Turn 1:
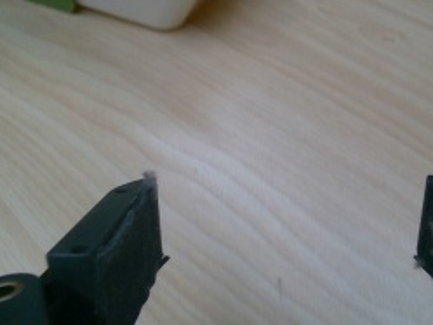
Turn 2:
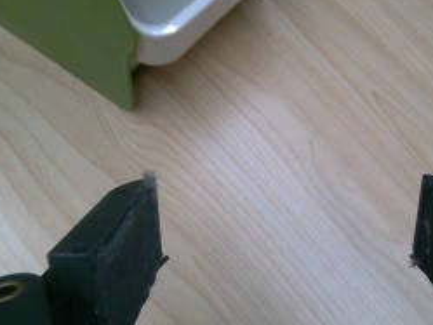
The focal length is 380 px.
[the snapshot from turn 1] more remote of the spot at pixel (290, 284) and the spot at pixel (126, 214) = spot at pixel (290, 284)
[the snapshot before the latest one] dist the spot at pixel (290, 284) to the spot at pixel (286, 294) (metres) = 0.006
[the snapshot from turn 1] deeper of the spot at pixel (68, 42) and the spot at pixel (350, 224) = spot at pixel (68, 42)
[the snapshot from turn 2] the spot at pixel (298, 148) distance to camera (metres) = 0.220
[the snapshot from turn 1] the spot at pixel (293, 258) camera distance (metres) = 0.179
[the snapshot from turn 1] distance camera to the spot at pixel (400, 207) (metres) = 0.191
